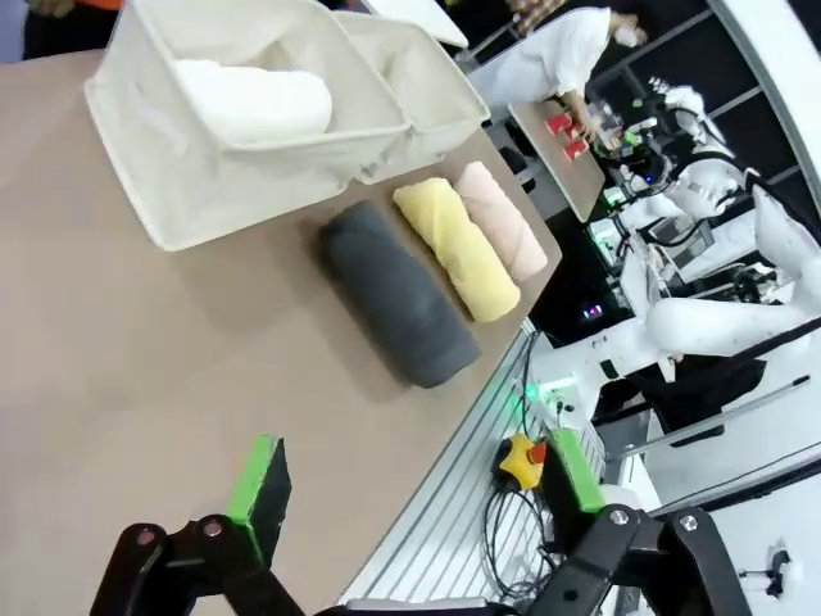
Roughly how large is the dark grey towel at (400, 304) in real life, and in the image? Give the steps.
Physical span ≈ 20.5 cm
Endpoints: (335, 217), (453, 375)
Span in pixels = √((453 - 335)² + (375 - 217)²) = 197 px
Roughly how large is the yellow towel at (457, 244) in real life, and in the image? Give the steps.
Physical span ≈ 21.4 cm
Endpoints: (416, 184), (505, 313)
Span in pixels = √((505 - 416)² + (313 - 184)²) = 157 px
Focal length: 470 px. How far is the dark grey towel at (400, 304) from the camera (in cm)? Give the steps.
Depth = focal length · physical span / span in pixels = 470 · 20.5 / 197 = 48.9 cm
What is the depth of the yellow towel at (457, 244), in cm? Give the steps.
Depth = focal length · physical span / span in pixels = 470 · 21.4 / 157 = 64.1 cm
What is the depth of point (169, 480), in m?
0.295
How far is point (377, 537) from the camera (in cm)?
40.4
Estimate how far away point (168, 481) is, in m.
0.294
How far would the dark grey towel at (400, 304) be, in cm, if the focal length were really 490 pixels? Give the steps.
Depth = focal length · physical span / span in pixels = 490 · 20.5 / 197 = 51.0 cm
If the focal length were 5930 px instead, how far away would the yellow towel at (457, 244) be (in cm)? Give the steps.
Depth = focal length · physical span / span in pixels = 5930 · 21.4 / 157 = 808.3 cm
